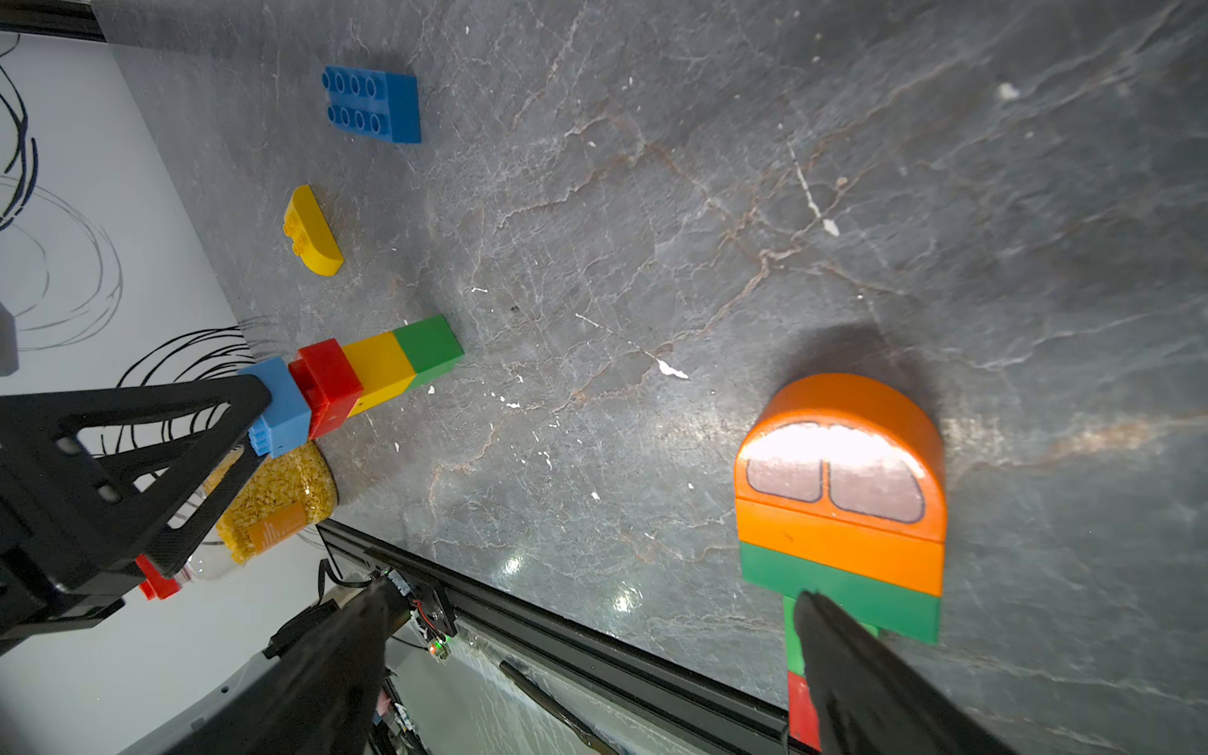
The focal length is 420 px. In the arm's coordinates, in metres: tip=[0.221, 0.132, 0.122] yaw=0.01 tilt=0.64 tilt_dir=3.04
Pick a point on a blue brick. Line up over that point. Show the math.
Blue brick: at (375, 100)
Where the gripper would land: (758, 411)
Gap right in the picture ≈ -0.220 m
Gap up in the picture ≈ 0.124 m
Picture right, in the arm's axes = (cos(yaw), sin(yaw)) = (cos(0.01), sin(0.01)) = (1.000, 0.010)
Picture up, in the arm's axes = (-sin(yaw), cos(yaw)) = (-0.010, 1.000)
Move = gap right × picture right + gap up × picture up = -0.220 × (1.000, 0.010) + 0.124 × (-0.010, 1.000) = (-0.221, 0.122) m
Target = tip + move = (0.221, 0.132) + (-0.221, 0.122) = (0.000, 0.254) m
Length of the move = √((-0.221)² + 0.122²) = 0.252 m
Lined up already (within 0.02 m)? 0.252 ≥ 0.02, so no
